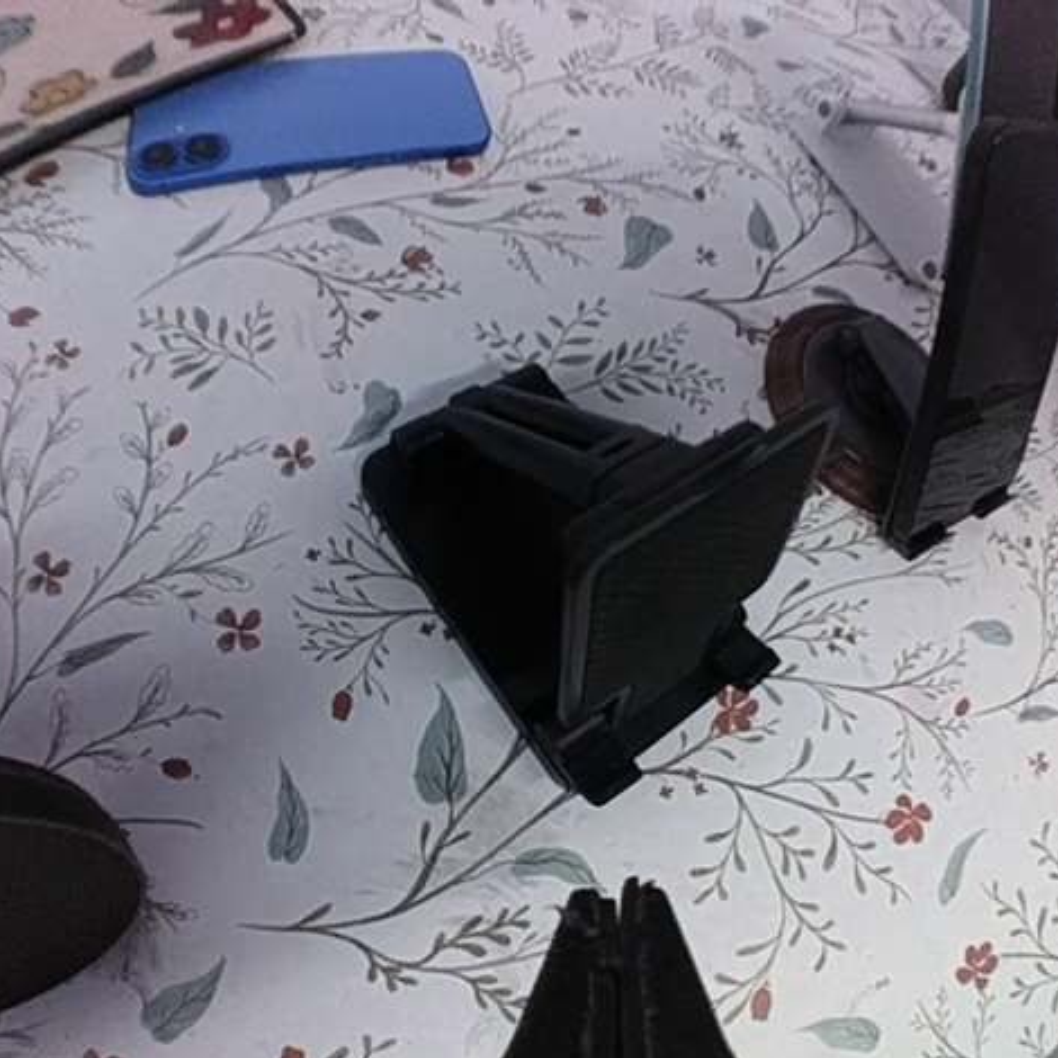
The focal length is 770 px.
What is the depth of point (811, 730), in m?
0.232
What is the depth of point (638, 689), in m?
0.183
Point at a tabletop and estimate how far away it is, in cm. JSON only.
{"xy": [174, 518], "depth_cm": 19.8}
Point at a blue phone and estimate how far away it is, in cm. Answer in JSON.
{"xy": [309, 118], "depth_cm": 25.9}
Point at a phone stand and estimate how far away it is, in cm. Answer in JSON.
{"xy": [602, 552], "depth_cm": 12.2}
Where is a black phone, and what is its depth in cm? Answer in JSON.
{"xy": [1002, 316], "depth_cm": 20.7}
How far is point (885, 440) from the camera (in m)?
0.270
